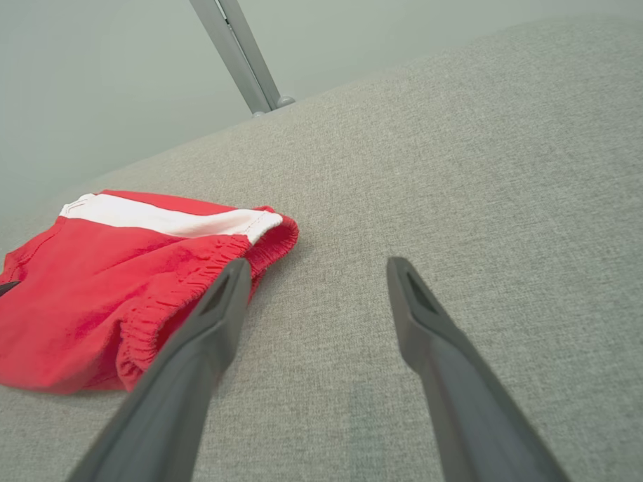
> Is pixel column 82, row 125 further back in the scene than pixel column 531, row 191? Reply YES or NO.
YES.
> Is pixel column 227, row 215 further back in the scene than pixel column 126, row 126? Reply YES or NO.
NO.
> Is pixel column 24, row 179 further back in the scene than pixel column 445, row 425? Reply YES or NO.
YES.
> What's the z-distance of pixel column 122, row 222 from the camera? [millimetres] Reply in plain English.
The depth is 243 millimeters.
> What is the Euclidean distance between pixel column 531, row 191 and pixel column 126, row 126? [millimetres] Reply in plain English.
It comes to 755 millimeters.
> how far pixel column 227, row 215 from pixel column 445, row 425
[millimetres] Reply in plain English.
166 millimeters
